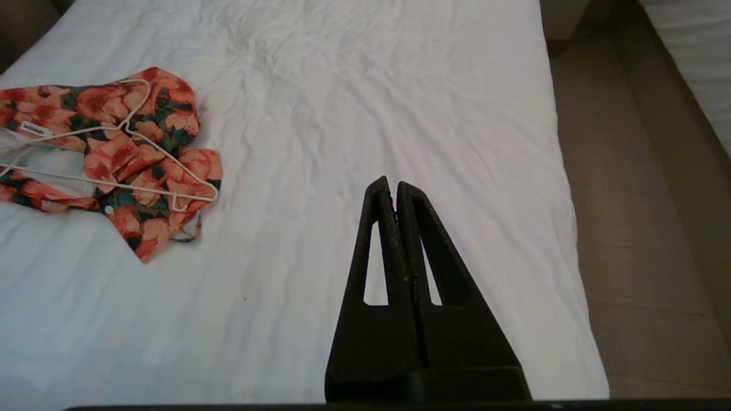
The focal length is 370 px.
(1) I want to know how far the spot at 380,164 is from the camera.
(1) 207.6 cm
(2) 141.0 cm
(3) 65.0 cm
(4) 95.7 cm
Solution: (3) 65.0 cm
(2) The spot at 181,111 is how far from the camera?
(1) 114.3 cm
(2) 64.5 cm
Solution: (2) 64.5 cm
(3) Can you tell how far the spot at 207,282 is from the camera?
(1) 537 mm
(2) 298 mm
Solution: (1) 537 mm
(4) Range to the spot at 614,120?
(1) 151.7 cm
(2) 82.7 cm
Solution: (1) 151.7 cm
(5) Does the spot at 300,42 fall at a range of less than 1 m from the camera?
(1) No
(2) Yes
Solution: (2) Yes
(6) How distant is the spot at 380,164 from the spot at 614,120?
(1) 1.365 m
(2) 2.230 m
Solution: (1) 1.365 m
